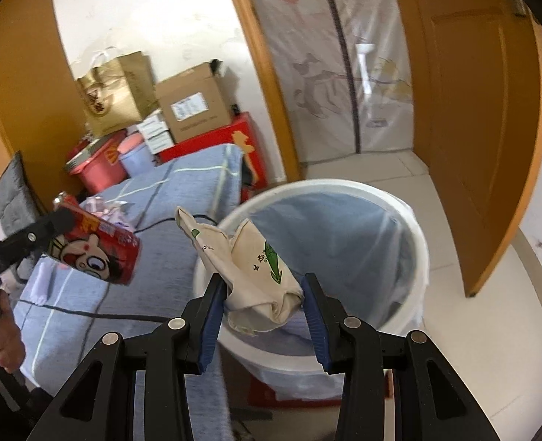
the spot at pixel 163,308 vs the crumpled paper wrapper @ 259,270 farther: spot at pixel 163,308
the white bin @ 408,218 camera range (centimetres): 21.5
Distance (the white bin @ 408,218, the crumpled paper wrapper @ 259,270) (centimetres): 18.6
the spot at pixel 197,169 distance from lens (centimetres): 45.2
